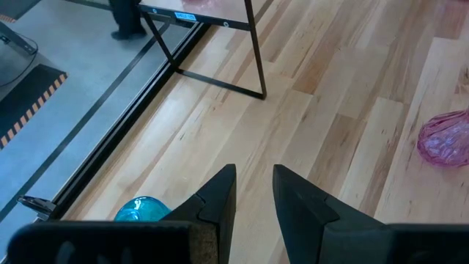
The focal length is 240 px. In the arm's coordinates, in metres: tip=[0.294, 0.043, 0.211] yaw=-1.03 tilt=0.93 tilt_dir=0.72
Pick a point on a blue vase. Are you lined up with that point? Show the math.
Blue vase: pixel (143, 209)
Where the gripper would land, going straight down: (285, 241)
Error right in the picture ~ -0.149 m
Error up in the picture ~ 0.026 m
Picture right, in the arm's axes = (cos(yaw), sin(yaw)) = (cos(-1.03), sin(-1.03)) = (0.515, -0.857)
Picture up, in the arm's axes = (-sin(yaw), cos(yaw)) = (0.857, 0.515)
Move = error right * picture right + error up * picture up = -0.149 * (0.515, -0.857) + 0.026 * (0.857, 0.515) = (-0.054, 0.141) m
Target = tip + move = (0.294, 0.043) + (-0.054, 0.141) = (0.240, 0.184) m
Distance to move = sqrt((-0.054)**2 + 0.141**2) = 0.151 m
Lined up (within 0.02 m)? 0.151 >= 0.02, so no
